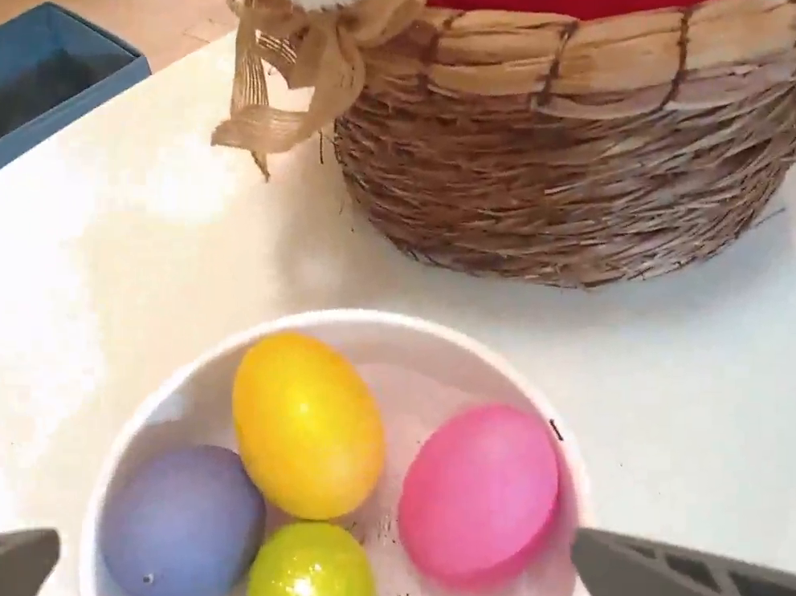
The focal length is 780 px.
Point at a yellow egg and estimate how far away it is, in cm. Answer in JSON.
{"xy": [305, 427], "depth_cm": 20.6}
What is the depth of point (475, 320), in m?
0.30
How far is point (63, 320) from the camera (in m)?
0.34
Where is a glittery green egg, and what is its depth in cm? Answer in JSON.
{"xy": [309, 593], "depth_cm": 19.3}
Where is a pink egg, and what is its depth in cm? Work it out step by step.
Pixel: (479, 492)
Edge pixels: (468, 595), (494, 402)
Size in pixels = √((494 − 468)² + (595 − 402)²) = 195 px
Physical size ≈ 5.2 cm
Distance from the camera = focal length × physical size ÷ size in pixels = 780 × 5.2 ÷ 195 = 20.8 cm
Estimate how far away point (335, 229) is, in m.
0.35
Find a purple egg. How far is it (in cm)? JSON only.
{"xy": [181, 527], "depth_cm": 20.1}
